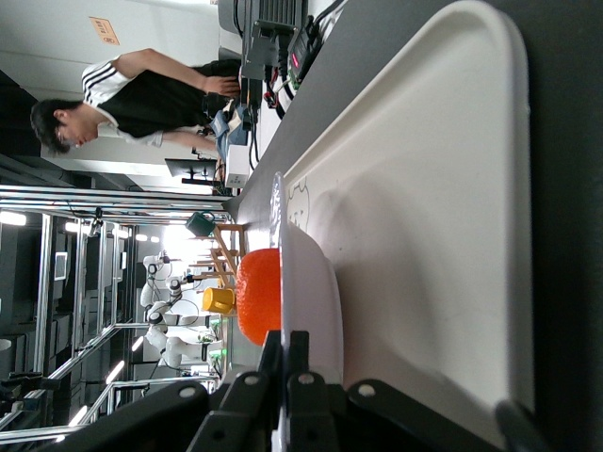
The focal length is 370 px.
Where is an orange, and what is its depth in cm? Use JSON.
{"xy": [258, 275], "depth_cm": 21.2}
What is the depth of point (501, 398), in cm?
10.2
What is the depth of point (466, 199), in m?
0.12
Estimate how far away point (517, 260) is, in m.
0.10
